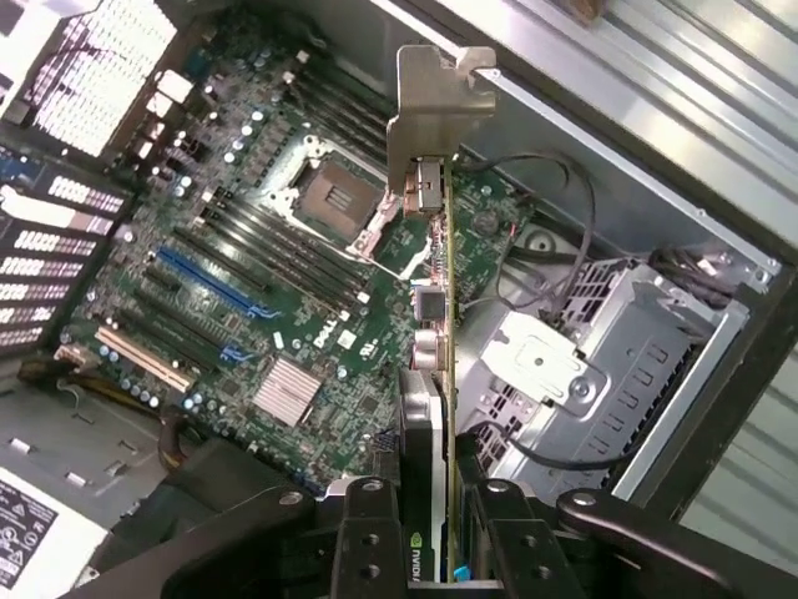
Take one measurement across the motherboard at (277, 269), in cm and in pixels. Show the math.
Actual size ≈ 31.4 cm
Endpoints: (206, 426), (362, 84)
Size in the image = √((362 - 206)² + (426 - 84)²) = 376 px
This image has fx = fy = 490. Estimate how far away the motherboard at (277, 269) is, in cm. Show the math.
Depth = focal length × actual size / size in the image = 490 × 31.4 / 376 = 40.9 cm
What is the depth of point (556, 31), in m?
0.440
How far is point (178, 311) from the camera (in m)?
0.408
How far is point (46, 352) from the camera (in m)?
0.402
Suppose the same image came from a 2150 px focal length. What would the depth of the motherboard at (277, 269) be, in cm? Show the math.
Depth = focal length × actual size / size in the image = 2150 × 31.4 / 376 = 179.5 cm
